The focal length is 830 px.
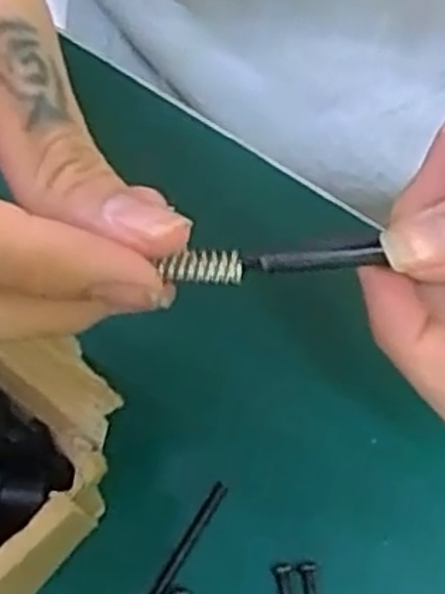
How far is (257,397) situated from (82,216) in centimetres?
10.8

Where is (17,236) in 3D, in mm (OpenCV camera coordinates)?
(-36, -10, 152)

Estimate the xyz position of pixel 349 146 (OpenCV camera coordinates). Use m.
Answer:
(0.056, -0.064, 0.365)

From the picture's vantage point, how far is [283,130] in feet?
1.243

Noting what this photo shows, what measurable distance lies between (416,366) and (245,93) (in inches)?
8.86

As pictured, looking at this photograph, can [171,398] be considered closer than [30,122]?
No

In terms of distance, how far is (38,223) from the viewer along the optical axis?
0.154 m

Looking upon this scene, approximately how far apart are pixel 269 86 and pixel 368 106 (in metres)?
0.047

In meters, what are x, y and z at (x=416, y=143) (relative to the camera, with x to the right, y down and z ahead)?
(0.080, -0.063, 0.346)

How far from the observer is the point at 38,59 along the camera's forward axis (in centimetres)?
17.1

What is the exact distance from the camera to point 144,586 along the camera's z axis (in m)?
0.241

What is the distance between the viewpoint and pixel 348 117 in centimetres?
36.3

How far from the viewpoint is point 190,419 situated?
0.255 meters

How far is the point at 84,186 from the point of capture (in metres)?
0.169

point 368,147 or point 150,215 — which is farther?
point 368,147

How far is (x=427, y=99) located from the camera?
0.342 metres

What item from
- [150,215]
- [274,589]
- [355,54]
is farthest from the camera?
[355,54]

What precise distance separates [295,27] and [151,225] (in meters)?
0.232

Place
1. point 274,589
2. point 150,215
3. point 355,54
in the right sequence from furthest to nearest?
point 355,54 → point 274,589 → point 150,215

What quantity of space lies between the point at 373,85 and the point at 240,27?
67 millimetres

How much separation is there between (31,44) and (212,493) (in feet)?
0.450

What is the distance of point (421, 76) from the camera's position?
1.118 feet
